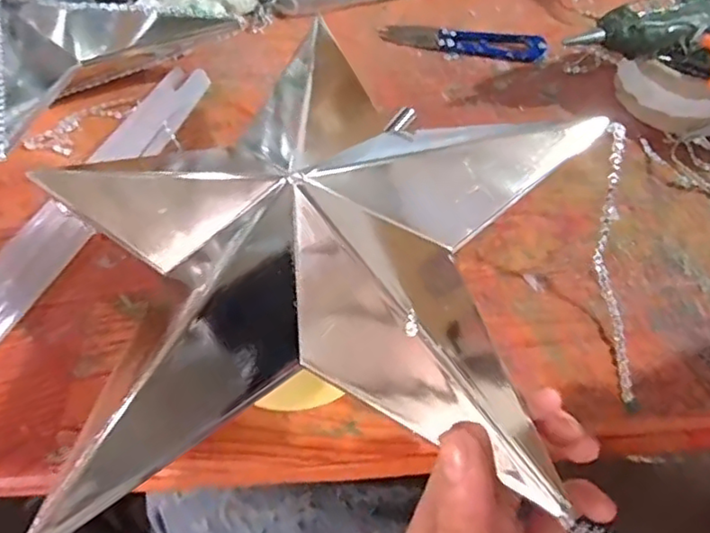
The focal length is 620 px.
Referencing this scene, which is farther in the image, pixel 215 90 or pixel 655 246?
pixel 215 90

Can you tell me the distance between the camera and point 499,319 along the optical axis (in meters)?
0.308

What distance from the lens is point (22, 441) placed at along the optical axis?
0.959ft

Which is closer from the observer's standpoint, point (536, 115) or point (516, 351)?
point (516, 351)

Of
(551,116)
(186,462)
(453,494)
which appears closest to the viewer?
(453,494)

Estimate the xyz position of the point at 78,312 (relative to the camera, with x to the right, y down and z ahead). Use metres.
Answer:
(-0.137, 0.021, 0.330)

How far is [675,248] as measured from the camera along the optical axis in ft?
1.065

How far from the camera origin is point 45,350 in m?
0.321

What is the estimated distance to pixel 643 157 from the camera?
36.3 cm

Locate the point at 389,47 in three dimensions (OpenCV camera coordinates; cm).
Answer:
(2.6, -16.2, 43.7)

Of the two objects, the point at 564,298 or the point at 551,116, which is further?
the point at 551,116

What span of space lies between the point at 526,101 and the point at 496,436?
0.267 m

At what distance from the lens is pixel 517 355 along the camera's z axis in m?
0.296

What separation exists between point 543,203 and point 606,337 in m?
0.087

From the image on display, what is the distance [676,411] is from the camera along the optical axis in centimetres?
27.7

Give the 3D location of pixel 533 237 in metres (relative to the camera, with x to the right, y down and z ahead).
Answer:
(0.099, -0.017, 0.336)

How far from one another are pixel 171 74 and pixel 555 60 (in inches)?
10.64

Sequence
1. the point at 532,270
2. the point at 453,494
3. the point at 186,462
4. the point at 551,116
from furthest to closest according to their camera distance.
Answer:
1. the point at 551,116
2. the point at 532,270
3. the point at 186,462
4. the point at 453,494

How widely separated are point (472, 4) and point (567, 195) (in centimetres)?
20.7

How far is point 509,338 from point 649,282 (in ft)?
0.271

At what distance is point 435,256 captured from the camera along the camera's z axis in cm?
23.3

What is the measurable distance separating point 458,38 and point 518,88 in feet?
0.214

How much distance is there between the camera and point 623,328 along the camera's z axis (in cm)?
29.6
